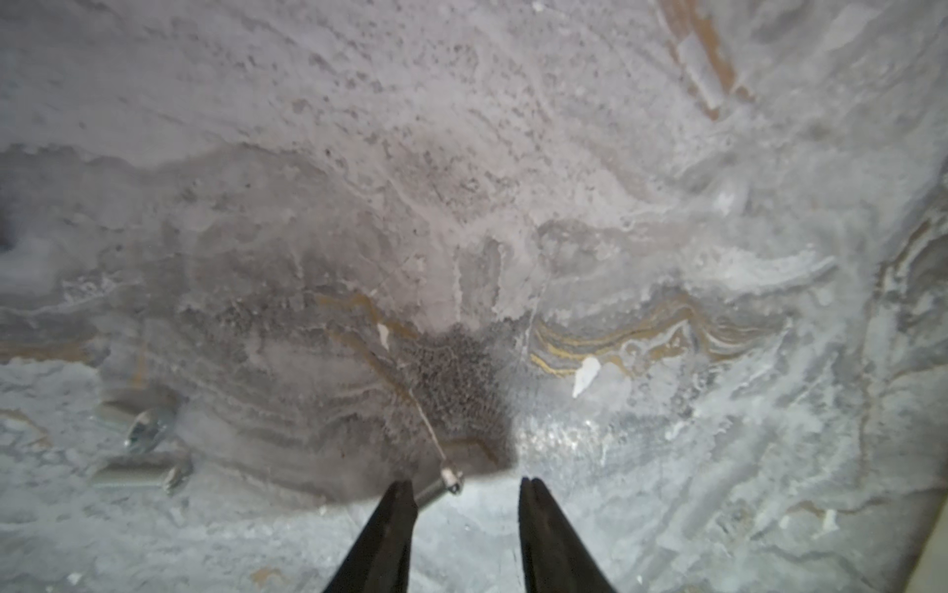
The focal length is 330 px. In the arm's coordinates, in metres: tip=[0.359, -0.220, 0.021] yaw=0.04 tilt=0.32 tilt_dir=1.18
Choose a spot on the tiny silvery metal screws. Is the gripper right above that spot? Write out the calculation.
Tiny silvery metal screws: at (454, 485)
Spot straight below the gripper: (463, 474)
Error right in the picture ≈ -0.003 m
Error up in the picture ≈ -0.004 m
Picture right, in the arm's axes = (cos(yaw), sin(yaw)) = (cos(0.04), sin(0.04)) = (0.999, 0.040)
Picture up, in the arm's axes = (-sin(yaw), cos(yaw)) = (-0.040, 0.999)
Move = error right × picture right + error up × picture up = -0.003 × (0.999, 0.040) + (-0.004) × (-0.040, 0.999) = (-0.003, -0.004) m
Goal = tip + move = (0.359, -0.220) + (-0.003, -0.004) = (0.356, -0.224) m
Length of the move = √((-0.003)² + (-0.004)²) = 0.005 m
Lined up (within 0.02 m)? 0.005 < 0.02, so yes
